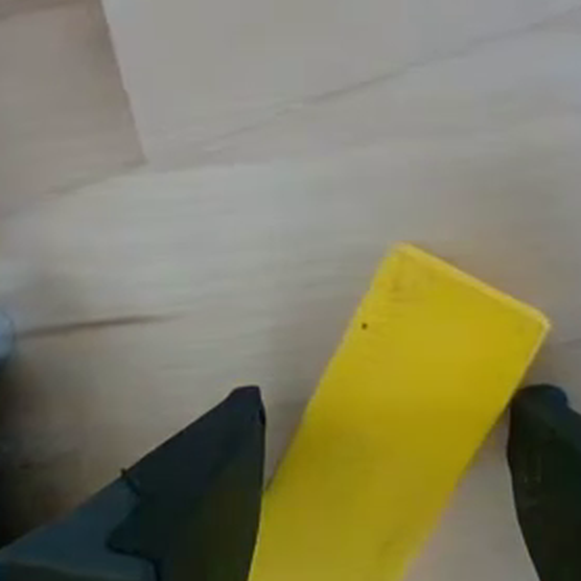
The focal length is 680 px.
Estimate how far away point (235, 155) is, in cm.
9.8
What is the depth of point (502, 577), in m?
0.100
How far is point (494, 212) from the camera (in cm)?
9.2
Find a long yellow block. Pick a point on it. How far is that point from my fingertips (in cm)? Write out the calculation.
Where the fingertips would meet: pixel (375, 422), depth ~ 11.0 cm
Long yellow block: pixel (444, 339), depth ~ 9.2 cm
Forward = object depth - fingertip depth = 9.2 - 11.0 = -1.8 cm
Right of the fingertips ~ 0.8 cm
Down from the fingertips ~ -1.4 cm
Straight-line distance = sqrt(forward**2 + right**2 + down**2) = sqrt((-1.8)**2 + 0.8**2 + (-1.4)**2) = 2.4 cm
